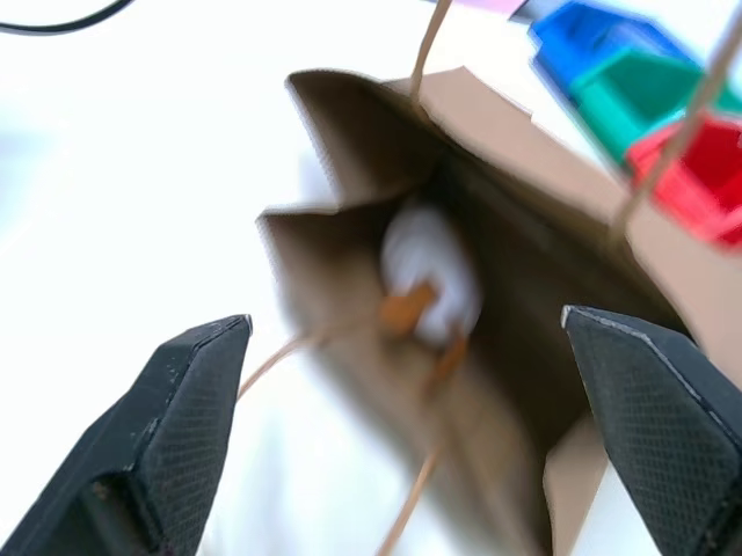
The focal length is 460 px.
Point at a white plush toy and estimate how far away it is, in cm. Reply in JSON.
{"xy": [428, 272], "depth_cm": 24.0}
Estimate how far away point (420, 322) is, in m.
0.234
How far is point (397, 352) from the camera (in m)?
0.233
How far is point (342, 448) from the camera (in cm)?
21.4
